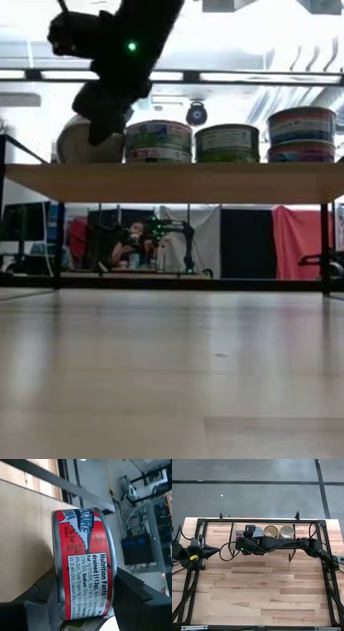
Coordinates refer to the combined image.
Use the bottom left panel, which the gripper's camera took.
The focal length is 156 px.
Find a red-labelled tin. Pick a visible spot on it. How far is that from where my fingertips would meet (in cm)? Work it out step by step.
Where the fingertips would meet: pixel (86, 572), depth ≈ 10.9 cm
Red-labelled tin: pixel (83, 564), depth ≈ 8.3 cm
Ahead = object depth - fingertip depth = 8.3 - 10.9 = -2.6 cm
Right of the fingertips ≈ -0.4 cm
Down from the fingertips ≈ -0.9 cm
Total distance = sqrt(ahead^2 + right^2 + down^2) = sqrt((-2.6)^2 + (-0.4)^2 + (-0.9)^2) = 2.8 cm
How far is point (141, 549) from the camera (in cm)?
275.7
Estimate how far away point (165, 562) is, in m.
2.872
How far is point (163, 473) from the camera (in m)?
2.996
